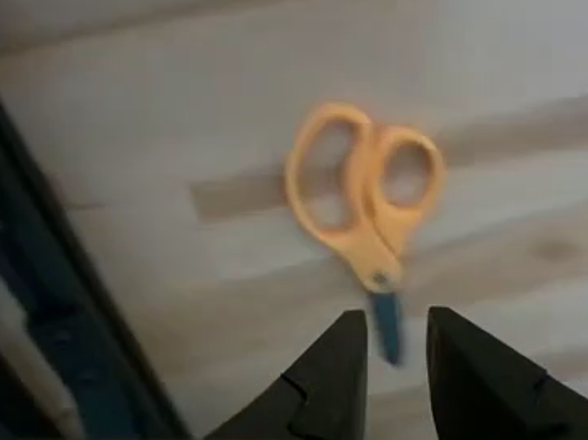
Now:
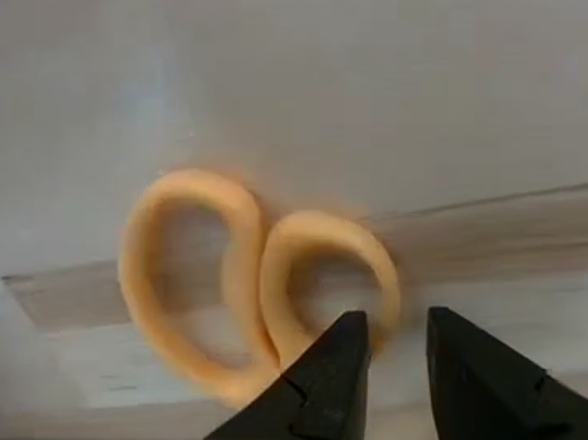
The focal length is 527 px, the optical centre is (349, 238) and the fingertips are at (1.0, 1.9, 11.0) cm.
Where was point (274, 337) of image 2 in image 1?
[376, 205]
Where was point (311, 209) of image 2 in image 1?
[402, 129]
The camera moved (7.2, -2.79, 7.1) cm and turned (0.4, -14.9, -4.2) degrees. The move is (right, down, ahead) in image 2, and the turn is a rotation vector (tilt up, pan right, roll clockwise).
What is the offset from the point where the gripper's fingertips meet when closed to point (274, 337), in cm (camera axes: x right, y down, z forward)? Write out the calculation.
Same point in image 1: (376, 205)
Lens distortion: small
With the camera's turn undone = (376, 205) rotated by (-0.4, 14.9, 4.2) degrees = (521, 215)
Parallax in x = 521 - 274 = 247 px
Pixels from centre = 521 - 349 = 172 px
Depth = (focal length * move right - pixels from centre * move ahead) / parallax = (527 * 7.2 - 172 * 7.1) / 247 = (3794.4 - 1221.2) / 247 = 2573.2 / 247 = 10.4 cm
Right of the camera = (x - centre x) * depth / focal length = (274 - 349) * 10.4 / 527 = -1.5 cm
Down from the camera = (y - centre y) * depth / focal length = (337 - 238) * 10.4 / 527 = 2.0 cm
From the fingertips = (right, down, depth) - fingertips = (-1.5, 2.0, 10.4) - (1.0, 1.9, 11.0) = (-2.5, 0.1, -0.6) cm
Would closing now pinch that exact spot? maybe
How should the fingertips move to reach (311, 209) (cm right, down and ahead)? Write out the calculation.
Same point in image 1: (402, 129)
Lens distortion: small
With the camera's turn undone = (402, 129) rotated by (-0.4, 14.9, 4.2) degrees = (556, 136)
Parallax in x = 556 - 311 = 245 px
Pixels from centre = 556 - 349 = 207 px
Depth = (focal length * move right - pixels from centre * move ahead) / parallax = (527 * 7.2 - 207 * 7.1) / 245 = (3794.4 - 1469.7) / 245 = 2324.7 / 245 = 9.5 cm
Right of the camera = (x - centre x) * depth / focal length = (311 - 349) * 9.5 / 527 = -0.7 cm
Down from the camera = (y - centre y) * depth / focal length = (209 - 238) * 9.5 / 527 = -0.5 cm
From the fingertips = (right, down, depth) - fingertips = (-0.7, -0.5, 9.5) - (1.0, 1.9, 11.0) = (-1.7, -2.4, -1.5) cm
Would closing now pinch that exact spot? no
